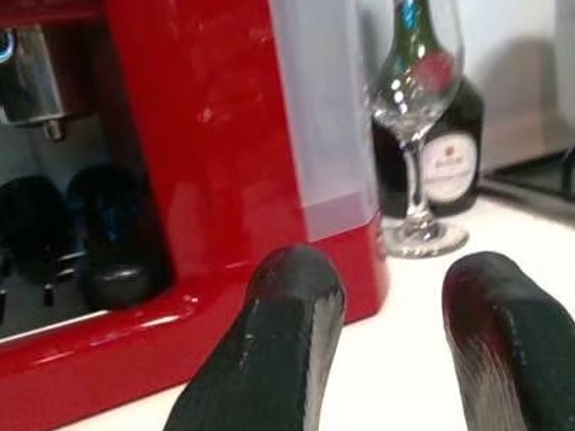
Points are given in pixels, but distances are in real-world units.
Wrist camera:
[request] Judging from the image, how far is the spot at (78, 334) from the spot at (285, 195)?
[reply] 11.5 cm.
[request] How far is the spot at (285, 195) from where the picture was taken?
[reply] 28.7 cm.
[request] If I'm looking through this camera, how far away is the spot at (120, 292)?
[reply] 28.8 cm.
